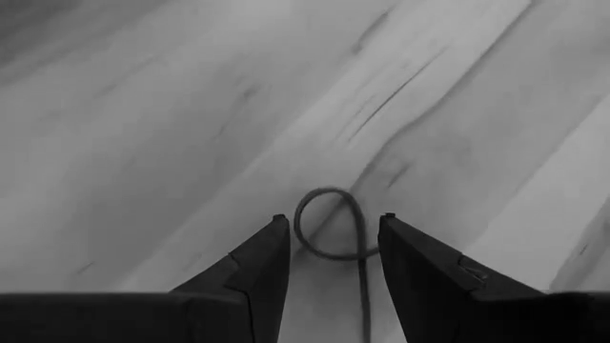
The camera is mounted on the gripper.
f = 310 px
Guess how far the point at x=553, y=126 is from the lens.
136 mm
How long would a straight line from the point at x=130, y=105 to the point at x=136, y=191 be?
28 mm
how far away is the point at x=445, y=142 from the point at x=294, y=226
70 mm
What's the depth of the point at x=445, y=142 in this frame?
125 mm
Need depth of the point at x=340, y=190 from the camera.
117 mm
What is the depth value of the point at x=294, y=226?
115 mm
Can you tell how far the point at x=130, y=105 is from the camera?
103 mm
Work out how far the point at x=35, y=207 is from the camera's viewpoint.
98 mm
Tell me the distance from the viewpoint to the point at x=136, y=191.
104 mm
